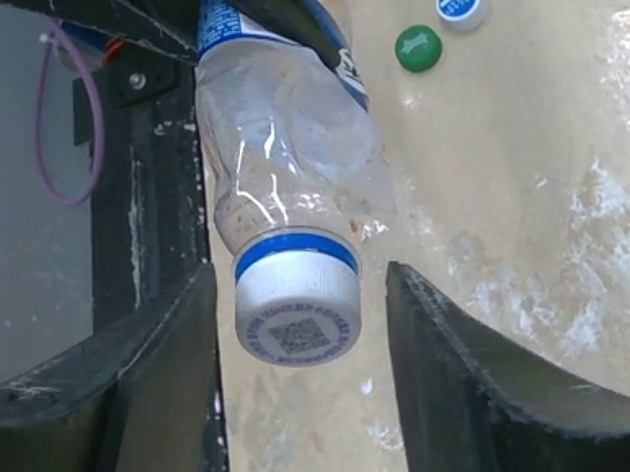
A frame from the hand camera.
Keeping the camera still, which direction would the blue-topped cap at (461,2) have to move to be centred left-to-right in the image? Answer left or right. left
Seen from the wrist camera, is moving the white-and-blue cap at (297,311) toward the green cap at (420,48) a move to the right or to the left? right
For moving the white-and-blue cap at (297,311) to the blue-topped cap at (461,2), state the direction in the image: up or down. up
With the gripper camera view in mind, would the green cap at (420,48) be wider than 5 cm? no
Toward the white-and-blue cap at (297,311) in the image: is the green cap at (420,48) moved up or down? down
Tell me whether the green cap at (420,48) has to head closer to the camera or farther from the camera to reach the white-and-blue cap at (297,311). closer
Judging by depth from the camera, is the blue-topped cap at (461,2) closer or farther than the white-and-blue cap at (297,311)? farther
